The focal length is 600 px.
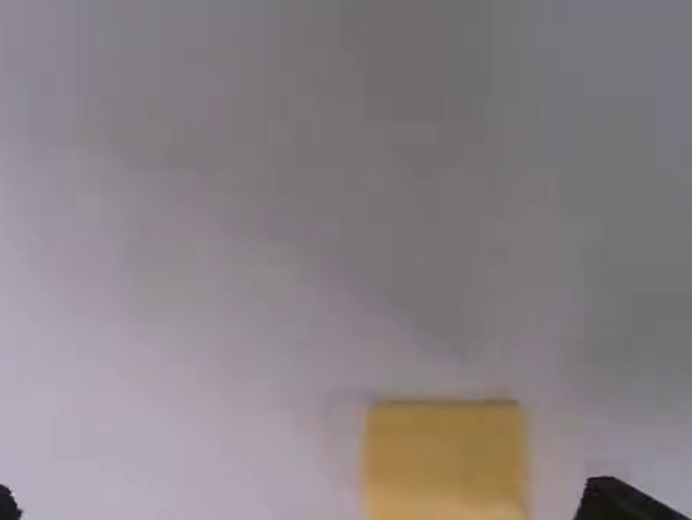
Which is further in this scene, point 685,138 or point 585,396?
point 585,396

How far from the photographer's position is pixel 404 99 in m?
0.093

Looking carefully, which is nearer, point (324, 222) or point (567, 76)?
point (567, 76)

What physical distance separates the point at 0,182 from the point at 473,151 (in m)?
0.094

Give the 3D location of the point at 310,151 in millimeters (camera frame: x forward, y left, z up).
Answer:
(101, 6, 18)

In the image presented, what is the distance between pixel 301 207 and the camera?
0.355 feet

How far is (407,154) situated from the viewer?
98 millimetres

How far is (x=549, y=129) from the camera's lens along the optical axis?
0.302 feet

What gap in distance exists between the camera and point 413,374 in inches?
4.99

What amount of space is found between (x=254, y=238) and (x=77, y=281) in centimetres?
4.8

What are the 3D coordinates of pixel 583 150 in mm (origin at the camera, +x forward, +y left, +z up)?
(93, -35, 16)

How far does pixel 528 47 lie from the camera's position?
0.086 metres

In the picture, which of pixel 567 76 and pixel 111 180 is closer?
pixel 567 76

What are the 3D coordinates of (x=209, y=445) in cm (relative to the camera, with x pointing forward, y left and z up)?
(15.8, 3.8, -5.1)

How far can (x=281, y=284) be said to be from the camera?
0.392ft

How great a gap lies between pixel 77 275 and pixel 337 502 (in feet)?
0.303

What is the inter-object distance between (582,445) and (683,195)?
0.060m

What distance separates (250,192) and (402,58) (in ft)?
0.119

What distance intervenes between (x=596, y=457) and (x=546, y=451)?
0.010 meters

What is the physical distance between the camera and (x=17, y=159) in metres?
0.114

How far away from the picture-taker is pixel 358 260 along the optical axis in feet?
0.369
